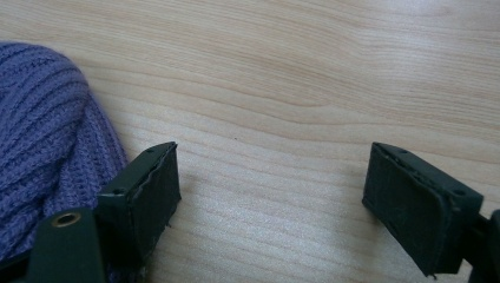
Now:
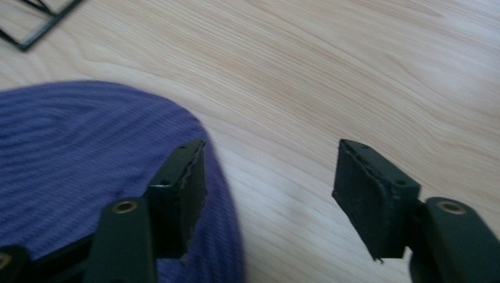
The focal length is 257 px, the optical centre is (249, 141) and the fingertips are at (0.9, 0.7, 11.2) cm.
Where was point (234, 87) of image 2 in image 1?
[126, 36]
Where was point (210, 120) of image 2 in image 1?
[95, 71]
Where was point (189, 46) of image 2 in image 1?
[72, 8]
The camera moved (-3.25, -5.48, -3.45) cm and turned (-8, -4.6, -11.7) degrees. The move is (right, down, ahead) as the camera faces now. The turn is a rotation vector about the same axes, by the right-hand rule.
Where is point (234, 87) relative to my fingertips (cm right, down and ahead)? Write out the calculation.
In image 1: (126, 36)
Lens distortion: small
Corrected for the turn = (126, 36) rotated by (8, 4.6, 11.7) degrees = (170, -27)
Parallax in y = -27 - 87 = -114 px
Pixels from centre = -27 - 141 = -168 px
Depth = (focal length * move down - pixels from centre * move ahead) / parallax = (257 * (-5.48) - (-168) * (-3.45)) / (-114) = (-1408.36 - 579.6) / (-114) = -1987.96 / (-114) = 17.4 cm
Right of the camera = (x - centre x) * depth / focal length = (234 - 249) * 17.4 / 257 = -1.0 cm
Down from the camera = (y - centre y) * depth / focal length = (87 - 141) * 17.4 / 257 = -3.7 cm
From the fingertips = (right, down, depth) - fingertips = (-1.0, -3.7, 17.4) - (0.9, 0.7, 11.2) = (-1.9, -4.4, 6.2) cm
Between the fingers? no
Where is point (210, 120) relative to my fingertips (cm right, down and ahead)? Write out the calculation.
In image 1: (95, 71)
Lens distortion: small
Corrected for the turn = (95, 71) rotated by (8, 4.6, 11.7) degrees = (135, 6)
Parallax in y = 6 - 120 = -114 px
Pixels from centre = 6 - 141 = -135 px
Depth = (focal length * move down - pixels from centre * move ahead) / parallax = (257 * (-5.48) - (-135) * (-3.45)) / (-114) = (-1408.36 - 465.75) / (-114) = -1874.11 / (-114) = 16.4 cm
Right of the camera = (x - centre x) * depth / focal length = (210 - 249) * 16.4 / 257 = -2.5 cm
Down from the camera = (y - centre y) * depth / focal length = (120 - 141) * 16.4 / 257 = -1.3 cm
From the fingertips = (right, down, depth) - fingertips = (-2.5, -1.3, 16.4) - (0.9, 0.7, 11.2) = (-3.4, -2.0, 5.2) cm
Between the fingers? no
